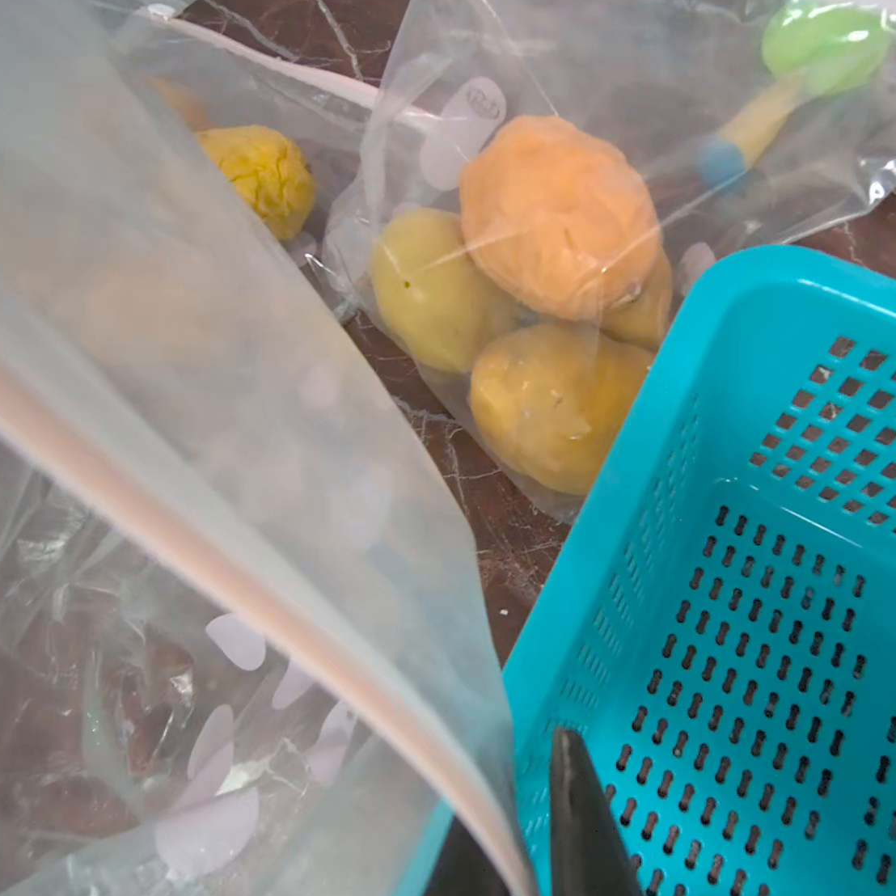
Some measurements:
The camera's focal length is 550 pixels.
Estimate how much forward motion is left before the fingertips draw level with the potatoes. 15 cm
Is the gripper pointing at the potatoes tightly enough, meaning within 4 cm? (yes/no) no
